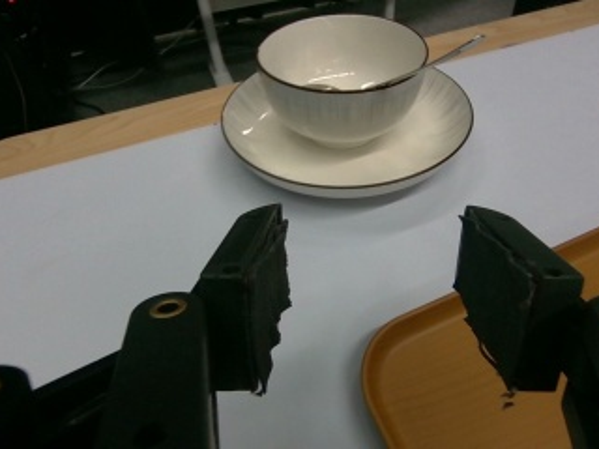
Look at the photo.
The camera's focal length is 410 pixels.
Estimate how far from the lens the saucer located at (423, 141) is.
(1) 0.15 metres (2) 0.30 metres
(2)
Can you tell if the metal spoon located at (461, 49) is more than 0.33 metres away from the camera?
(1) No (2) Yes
(2)
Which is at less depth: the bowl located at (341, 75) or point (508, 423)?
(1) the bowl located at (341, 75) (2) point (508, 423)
(2)
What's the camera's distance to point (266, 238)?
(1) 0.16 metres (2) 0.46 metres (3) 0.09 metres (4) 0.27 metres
(3)
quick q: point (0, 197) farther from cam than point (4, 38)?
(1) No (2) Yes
(1)
